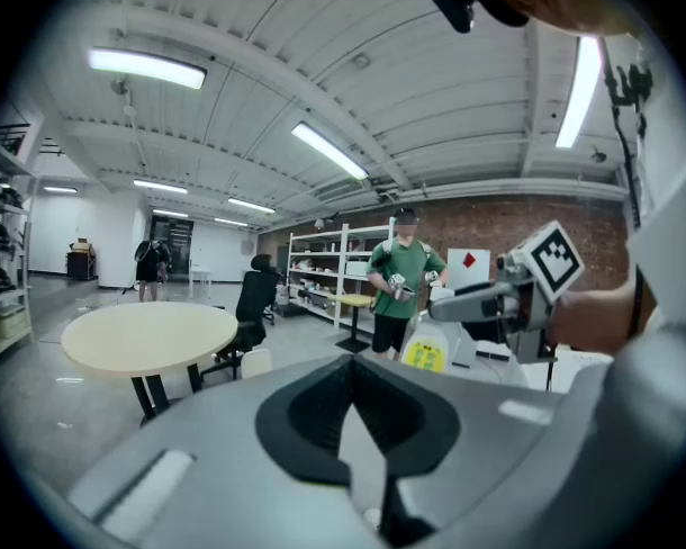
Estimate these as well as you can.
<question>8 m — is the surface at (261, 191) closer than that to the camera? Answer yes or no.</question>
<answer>yes</answer>
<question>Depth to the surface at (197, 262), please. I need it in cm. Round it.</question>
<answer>508 cm</answer>
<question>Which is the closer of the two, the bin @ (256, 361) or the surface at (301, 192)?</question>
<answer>the bin @ (256, 361)</answer>
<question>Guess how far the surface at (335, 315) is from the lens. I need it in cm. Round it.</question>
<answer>301 cm</answer>
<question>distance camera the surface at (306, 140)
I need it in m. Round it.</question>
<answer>1.47 m</answer>
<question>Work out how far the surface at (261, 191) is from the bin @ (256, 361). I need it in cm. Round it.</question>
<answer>400 cm</answer>
